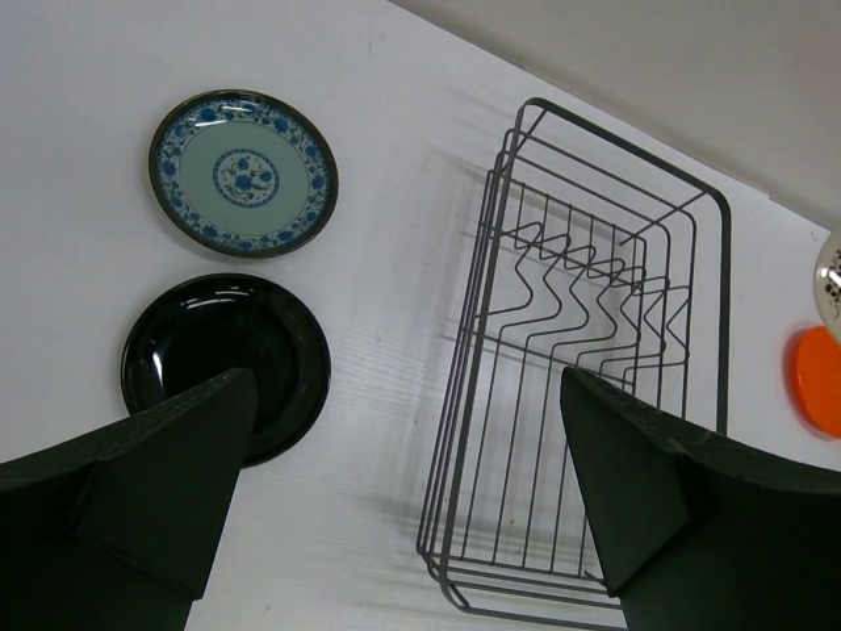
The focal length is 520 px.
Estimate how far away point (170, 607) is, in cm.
10.2
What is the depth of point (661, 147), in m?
0.661
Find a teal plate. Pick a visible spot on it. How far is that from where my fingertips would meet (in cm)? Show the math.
Where the fingertips would meet: at (403, 379), depth: about 14.9 cm
Teal plate: at (243, 174), depth: about 43.5 cm
Ahead = object depth - fingertip depth = 43.5 - 14.9 = 28.6 cm
Right of the fingertips: about -14.7 cm
Down from the fingertips: about -14.3 cm
Total distance = sqrt(ahead^2 + right^2 + down^2) = sqrt(28.6^2 + (-14.7)^2 + (-14.3)^2) = 35.2 cm
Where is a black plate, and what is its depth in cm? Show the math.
Position in the image: (220, 322)
Opposite edges: (138, 319), (323, 402)
Size in pixels = sqrt((323 - 138)^2 + (402 - 319)^2) = 203 px
Real size: about 15.1 cm
Distance = focal length * real size / size in pixels = 520 * 15.1 / 203 = 38.7 cm
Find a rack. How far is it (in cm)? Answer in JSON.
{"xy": [599, 263], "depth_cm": 57.6}
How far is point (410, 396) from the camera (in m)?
0.458
